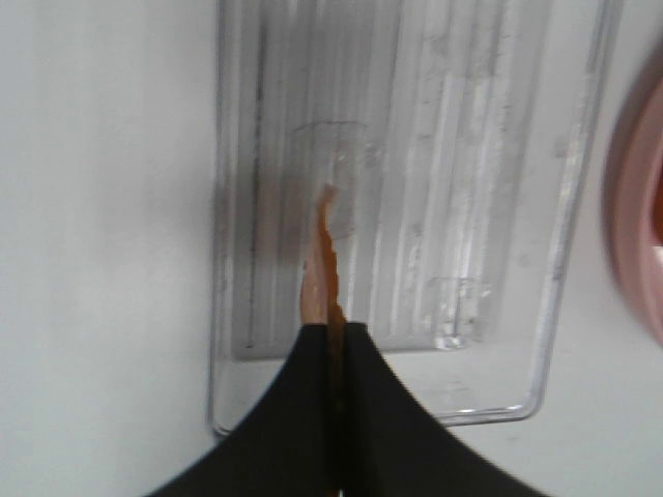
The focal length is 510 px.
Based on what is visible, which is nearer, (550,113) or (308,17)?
(308,17)

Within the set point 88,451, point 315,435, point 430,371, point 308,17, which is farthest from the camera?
point 430,371

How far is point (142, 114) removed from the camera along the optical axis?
0.198 m

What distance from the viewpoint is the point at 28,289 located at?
204 millimetres

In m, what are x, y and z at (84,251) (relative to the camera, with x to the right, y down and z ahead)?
(-0.098, 0.010, 0.206)

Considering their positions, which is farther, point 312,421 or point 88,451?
point 88,451

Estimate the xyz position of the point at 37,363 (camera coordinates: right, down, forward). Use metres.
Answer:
(-0.120, 0.057, 0.212)

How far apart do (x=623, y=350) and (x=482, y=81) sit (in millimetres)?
167

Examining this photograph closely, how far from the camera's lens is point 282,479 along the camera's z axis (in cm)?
6.2

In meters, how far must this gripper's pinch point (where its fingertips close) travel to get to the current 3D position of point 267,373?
0.123

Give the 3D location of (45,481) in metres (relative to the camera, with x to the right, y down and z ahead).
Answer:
(-0.123, 0.111, 0.223)

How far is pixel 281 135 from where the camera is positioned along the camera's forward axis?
8.31 inches

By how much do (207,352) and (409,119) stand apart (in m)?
0.135

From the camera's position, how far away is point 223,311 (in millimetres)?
224

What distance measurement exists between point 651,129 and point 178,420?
244 mm

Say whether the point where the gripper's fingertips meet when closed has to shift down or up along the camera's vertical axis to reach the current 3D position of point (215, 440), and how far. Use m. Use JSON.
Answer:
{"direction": "down", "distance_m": 0.067}

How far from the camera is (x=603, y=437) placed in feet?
0.947

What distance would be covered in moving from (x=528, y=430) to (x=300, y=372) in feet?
0.753

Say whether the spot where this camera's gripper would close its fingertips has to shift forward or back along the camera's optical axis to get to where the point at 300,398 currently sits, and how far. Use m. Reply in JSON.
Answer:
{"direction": "back", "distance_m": 0.036}

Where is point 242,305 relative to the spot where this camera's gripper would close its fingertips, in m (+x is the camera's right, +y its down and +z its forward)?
(-0.038, 0.004, 0.104)

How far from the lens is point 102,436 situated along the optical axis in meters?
0.224

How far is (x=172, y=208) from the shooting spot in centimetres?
20.9

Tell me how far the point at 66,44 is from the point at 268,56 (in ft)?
0.239

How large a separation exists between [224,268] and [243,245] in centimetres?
1.3

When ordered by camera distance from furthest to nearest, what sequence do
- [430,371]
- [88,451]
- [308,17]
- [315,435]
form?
1. [430,371]
2. [88,451]
3. [308,17]
4. [315,435]

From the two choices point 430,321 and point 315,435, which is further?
point 430,321

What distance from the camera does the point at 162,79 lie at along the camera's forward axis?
19.7cm
